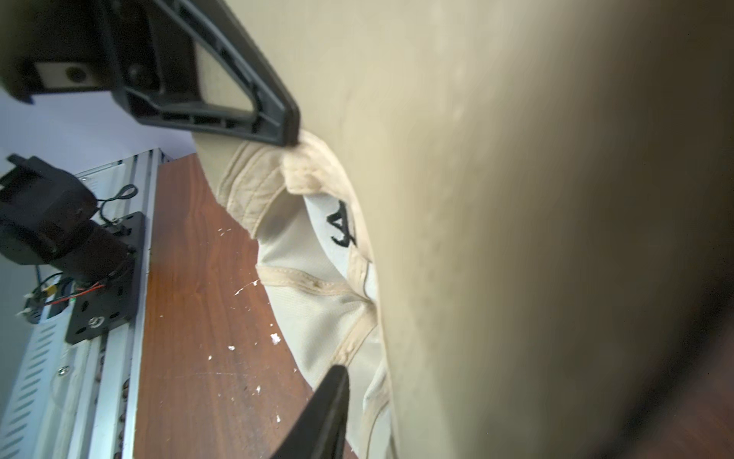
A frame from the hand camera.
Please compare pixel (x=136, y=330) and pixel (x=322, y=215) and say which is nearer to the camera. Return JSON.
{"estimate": "pixel (x=322, y=215)"}

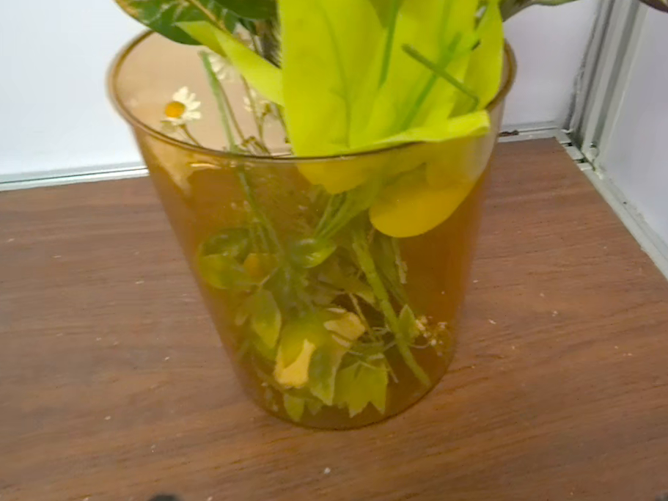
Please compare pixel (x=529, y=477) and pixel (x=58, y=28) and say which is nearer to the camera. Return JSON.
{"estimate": "pixel (x=529, y=477)"}

